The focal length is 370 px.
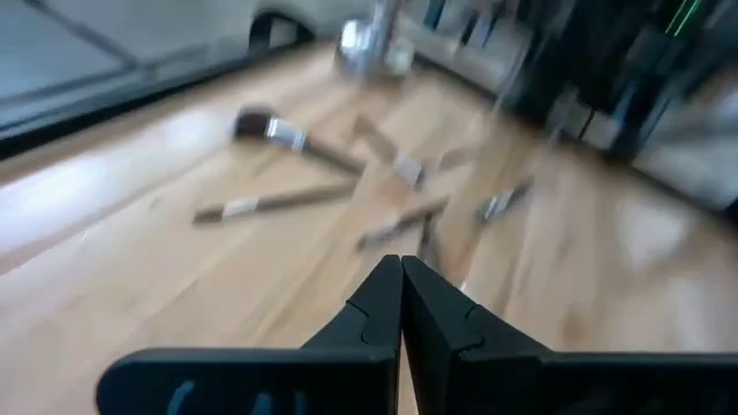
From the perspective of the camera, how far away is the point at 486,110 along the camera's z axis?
600 mm

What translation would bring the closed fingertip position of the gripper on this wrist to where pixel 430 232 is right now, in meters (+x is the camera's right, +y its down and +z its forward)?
(0.048, 0.003, 0.261)

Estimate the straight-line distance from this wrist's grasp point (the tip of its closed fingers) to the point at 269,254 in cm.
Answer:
21.3

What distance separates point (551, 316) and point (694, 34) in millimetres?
372

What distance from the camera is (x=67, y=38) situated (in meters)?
1.665

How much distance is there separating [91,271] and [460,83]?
585mm

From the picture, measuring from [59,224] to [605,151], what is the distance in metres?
0.725

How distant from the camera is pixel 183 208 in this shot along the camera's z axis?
0.307 metres

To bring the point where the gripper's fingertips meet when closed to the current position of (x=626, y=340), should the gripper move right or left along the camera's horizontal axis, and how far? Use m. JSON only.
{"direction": "right", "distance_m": 0.228}

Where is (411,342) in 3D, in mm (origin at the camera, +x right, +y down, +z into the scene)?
(9, 31, 88)

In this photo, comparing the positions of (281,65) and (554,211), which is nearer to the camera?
(554,211)

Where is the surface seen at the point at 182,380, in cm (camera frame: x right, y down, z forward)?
(-1.8, 1.6, 3.5)

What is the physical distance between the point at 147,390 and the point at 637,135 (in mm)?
741

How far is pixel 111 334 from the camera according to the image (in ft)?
0.746

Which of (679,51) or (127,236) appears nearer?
(127,236)

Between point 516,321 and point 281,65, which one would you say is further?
point 281,65

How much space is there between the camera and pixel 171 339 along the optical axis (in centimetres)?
23.5

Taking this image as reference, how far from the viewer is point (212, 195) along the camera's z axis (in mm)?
326

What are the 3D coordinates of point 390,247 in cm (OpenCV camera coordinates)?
(1.7, 3.4, 34.3)

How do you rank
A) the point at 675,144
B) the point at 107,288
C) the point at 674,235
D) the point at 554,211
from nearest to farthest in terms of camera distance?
1. the point at 107,288
2. the point at 554,211
3. the point at 674,235
4. the point at 675,144

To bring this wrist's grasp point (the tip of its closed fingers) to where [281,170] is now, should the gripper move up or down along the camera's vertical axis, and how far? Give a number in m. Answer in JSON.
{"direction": "up", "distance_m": 0.059}

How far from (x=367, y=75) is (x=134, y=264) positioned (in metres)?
0.421

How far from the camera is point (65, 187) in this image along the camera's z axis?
0.289 m

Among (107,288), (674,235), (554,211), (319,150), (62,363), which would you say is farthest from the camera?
(674,235)

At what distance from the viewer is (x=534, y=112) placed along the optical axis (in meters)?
0.639

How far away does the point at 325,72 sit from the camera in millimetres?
537

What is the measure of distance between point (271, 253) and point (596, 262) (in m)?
0.350
